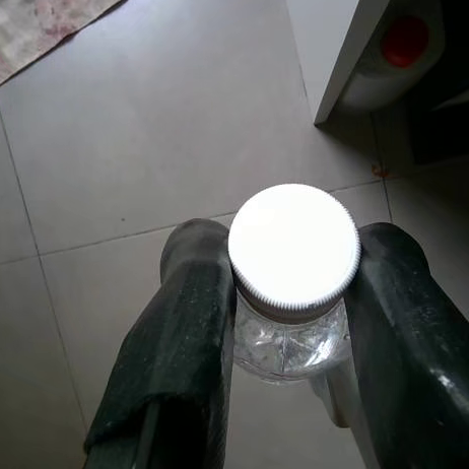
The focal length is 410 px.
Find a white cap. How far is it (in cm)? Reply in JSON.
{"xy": [294, 248], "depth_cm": 8.3}
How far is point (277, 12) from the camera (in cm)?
60.3
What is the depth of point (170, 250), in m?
0.110
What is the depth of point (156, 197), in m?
0.660
